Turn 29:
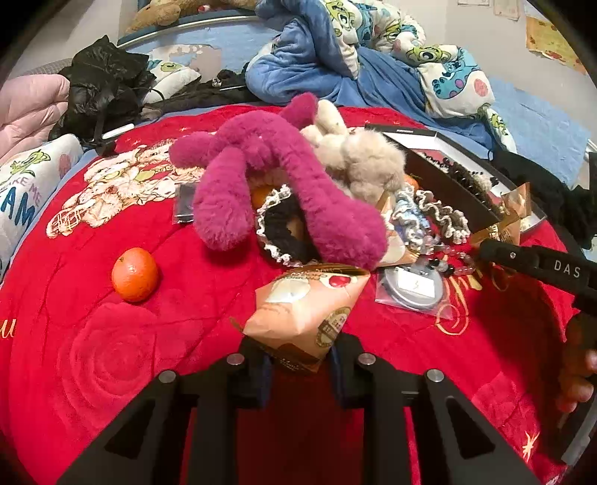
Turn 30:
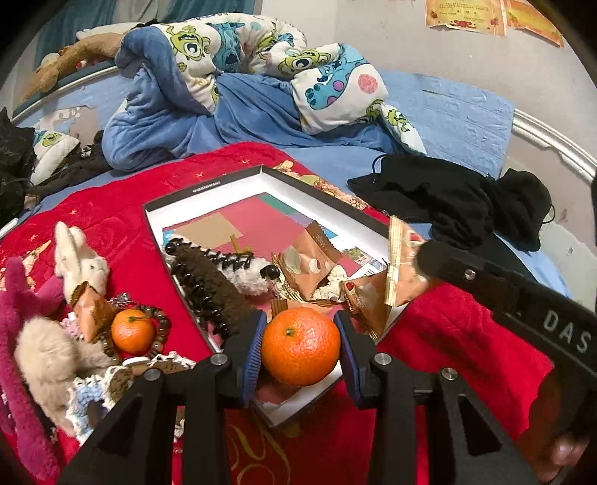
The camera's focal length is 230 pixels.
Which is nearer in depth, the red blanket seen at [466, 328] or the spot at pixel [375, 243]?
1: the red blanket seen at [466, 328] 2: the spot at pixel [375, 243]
1
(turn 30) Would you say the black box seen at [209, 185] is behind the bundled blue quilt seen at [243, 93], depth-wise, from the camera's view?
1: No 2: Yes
1
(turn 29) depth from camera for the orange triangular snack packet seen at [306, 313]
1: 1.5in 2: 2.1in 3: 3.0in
3
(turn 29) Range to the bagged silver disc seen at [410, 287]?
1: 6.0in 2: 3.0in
1
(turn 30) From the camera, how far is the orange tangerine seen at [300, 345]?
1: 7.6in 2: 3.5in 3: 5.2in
2
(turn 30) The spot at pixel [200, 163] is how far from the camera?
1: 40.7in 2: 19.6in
2
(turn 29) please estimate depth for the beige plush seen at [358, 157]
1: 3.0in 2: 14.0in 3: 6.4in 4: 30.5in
3
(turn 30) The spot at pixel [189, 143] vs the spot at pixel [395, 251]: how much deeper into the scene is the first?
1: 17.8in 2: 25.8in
1
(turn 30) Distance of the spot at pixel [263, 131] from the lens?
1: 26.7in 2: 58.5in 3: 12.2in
1
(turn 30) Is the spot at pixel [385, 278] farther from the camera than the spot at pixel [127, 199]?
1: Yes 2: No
2
